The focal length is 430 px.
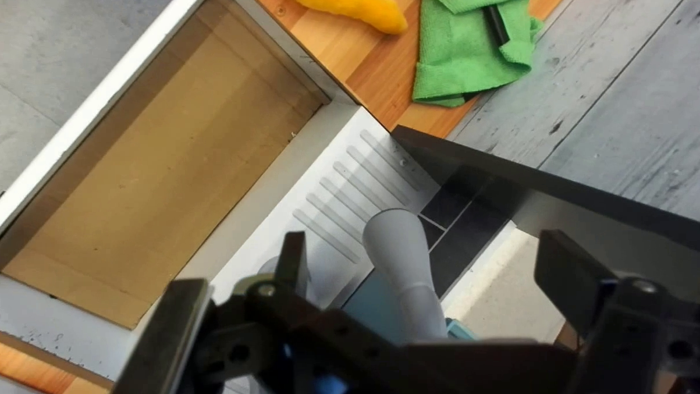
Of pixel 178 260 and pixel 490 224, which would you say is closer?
pixel 490 224

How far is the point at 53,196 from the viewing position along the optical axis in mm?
381

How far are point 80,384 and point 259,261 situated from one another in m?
0.175

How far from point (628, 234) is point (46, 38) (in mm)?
889

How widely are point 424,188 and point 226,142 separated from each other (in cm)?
20.1

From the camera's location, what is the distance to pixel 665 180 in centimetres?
22.4

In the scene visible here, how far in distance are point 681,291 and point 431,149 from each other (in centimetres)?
17.4

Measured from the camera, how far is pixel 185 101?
401 mm

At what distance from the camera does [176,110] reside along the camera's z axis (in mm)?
400

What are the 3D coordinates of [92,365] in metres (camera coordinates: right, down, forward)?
(-0.223, 0.146, 0.371)

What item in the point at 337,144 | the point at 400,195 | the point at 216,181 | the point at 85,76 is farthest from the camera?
the point at 85,76

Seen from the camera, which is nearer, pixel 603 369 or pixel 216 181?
pixel 603 369

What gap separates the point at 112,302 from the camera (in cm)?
42.6

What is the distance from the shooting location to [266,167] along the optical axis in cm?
45.7

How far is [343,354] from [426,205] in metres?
0.335

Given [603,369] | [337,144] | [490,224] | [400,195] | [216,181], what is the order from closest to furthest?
[603,369], [490,224], [337,144], [400,195], [216,181]

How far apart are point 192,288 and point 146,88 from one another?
33.4 centimetres

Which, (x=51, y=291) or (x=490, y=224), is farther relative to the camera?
(x=51, y=291)

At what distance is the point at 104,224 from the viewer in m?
0.403

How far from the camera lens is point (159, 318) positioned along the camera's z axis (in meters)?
0.099

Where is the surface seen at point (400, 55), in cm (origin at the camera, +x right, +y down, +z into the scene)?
(4.2, -12.0, 36.2)

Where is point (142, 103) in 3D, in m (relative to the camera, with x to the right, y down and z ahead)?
(-0.187, -0.085, 0.388)

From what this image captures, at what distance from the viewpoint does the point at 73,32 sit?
74.3 cm
